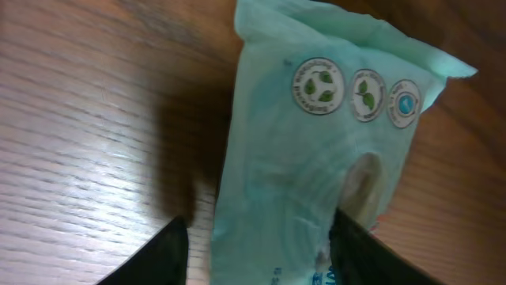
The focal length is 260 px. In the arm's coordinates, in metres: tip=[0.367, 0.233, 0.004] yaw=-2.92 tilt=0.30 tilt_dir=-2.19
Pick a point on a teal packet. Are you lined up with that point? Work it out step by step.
Teal packet: at (340, 82)
Spot straight below the gripper: (249, 234)
Gap right in the image ≈ 0.029 m
Gap up in the image ≈ 0.055 m
Image right, in the arm's axes = (cos(yaw), sin(yaw)) = (cos(-2.92), sin(-2.92)) = (-0.976, -0.220)
Image up, in the arm's axes = (-sin(yaw), cos(yaw)) = (0.220, -0.976)
Move = gap right × image right + gap up × image up = 0.029 × (-0.976, -0.220) + 0.055 × (0.220, -0.976) = (-0.016, -0.060) m
Target = tip + move = (0.367, 0.233) + (-0.016, -0.060) = (0.351, 0.173) m
Length of the move = √((-0.016)² + (-0.060)²) = 0.062 m
Lined up (within 0.02 m)? 0.062 ≥ 0.02, so no
